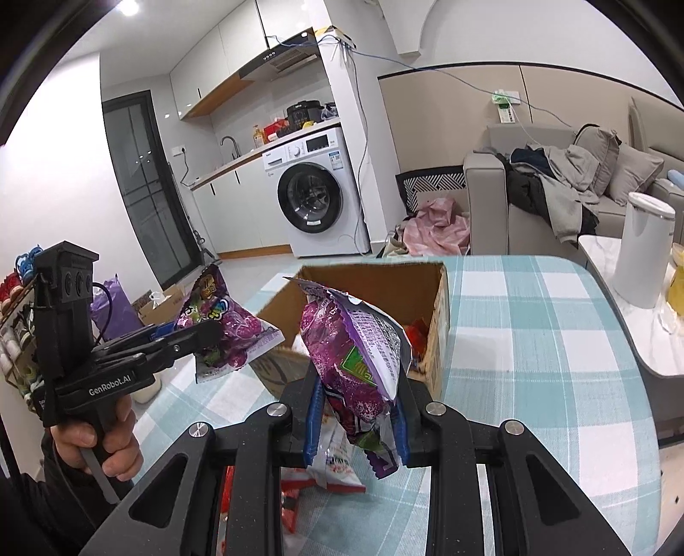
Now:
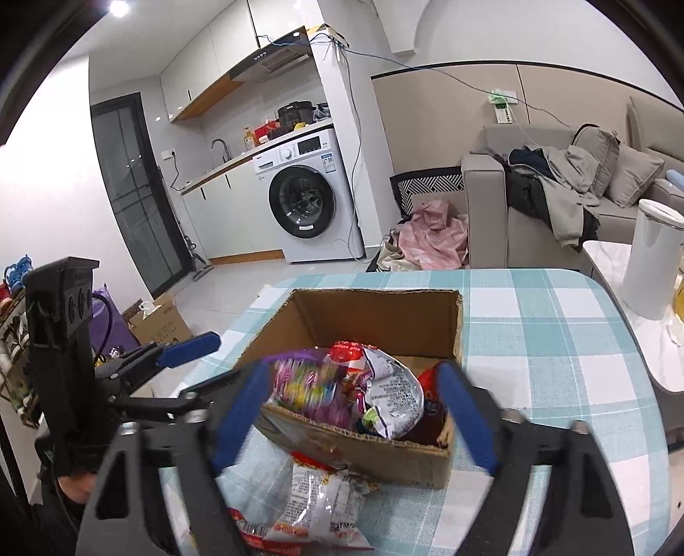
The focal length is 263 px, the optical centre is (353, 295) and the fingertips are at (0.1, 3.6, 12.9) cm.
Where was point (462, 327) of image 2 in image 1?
[449, 297]
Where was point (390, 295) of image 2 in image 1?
[385, 267]
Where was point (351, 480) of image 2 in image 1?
[344, 421]
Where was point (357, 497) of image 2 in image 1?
[351, 436]
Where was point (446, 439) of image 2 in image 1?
[424, 366]
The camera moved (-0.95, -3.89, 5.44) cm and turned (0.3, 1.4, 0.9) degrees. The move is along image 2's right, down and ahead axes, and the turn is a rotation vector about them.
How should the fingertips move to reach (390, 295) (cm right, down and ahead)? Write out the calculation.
Match in image 1: (385, 267)
Lens distortion: small
Without the rotation = (385, 267) rotated by (-0.3, -1.4, -0.9) degrees = (378, 268)
Disparity in y = 268 − 295 = -27 px
Pixels from centre = 268 − 295 = -27 px
Depth = (focal length × move down − pixels from centre × move ahead) / disparity = (263 × (-3.89) − (-27) × 5.44) / (-27) = (-1023.07 − (-146.88)) / (-27) = -876.19 / (-27) = 32.5 cm
Right of the camera = (x − centre x) × depth / focal length = (390 − 353) × 32.5 / 263 = 4.6 cm
Down from the camera = (y − centre y) × depth / focal length = (295 − 295) × 32.5 / 263 = 0.0 cm
From the fingertips = (right, down, depth) − fingertips = (4.6, 0.0, 32.5) − (0.1, 3.6, 12.9) = (4.5, -3.6, 19.6) cm
Would closing now pinch that exact spot? no
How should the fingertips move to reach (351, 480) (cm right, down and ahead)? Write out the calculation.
Match in image 1: (344, 421)
Lens distortion: too large to triangulate
Depth ≈ 20.5 cm
Right of the camera ≈ -0.2 cm
Down from the camera ≈ 17.6 cm
From the fingertips = (right, down, depth) − fingertips = (-0.2, 17.6, 20.5) − (0.1, 3.6, 12.9) = (-0.3, 14.0, 7.6) cm
Would closing now pinch that exact spot? no
